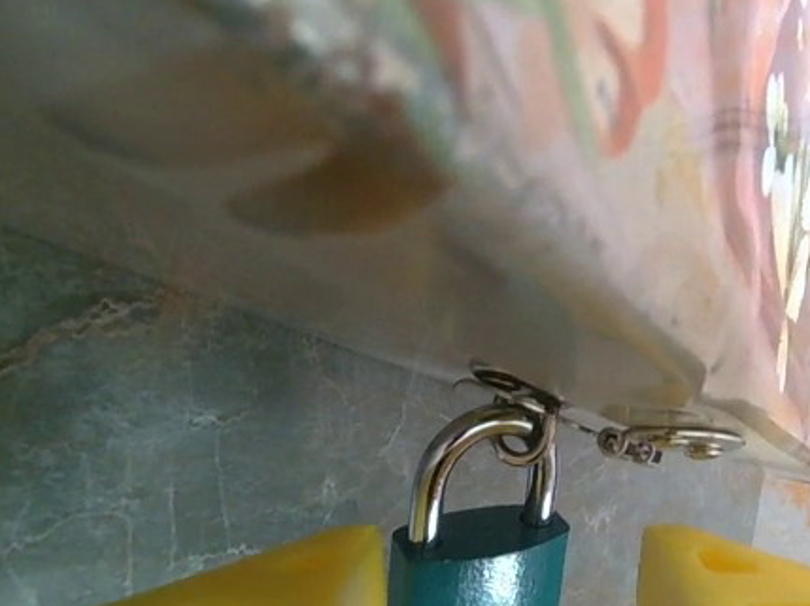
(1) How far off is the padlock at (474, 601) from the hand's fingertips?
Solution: 0.8 cm, roughly.
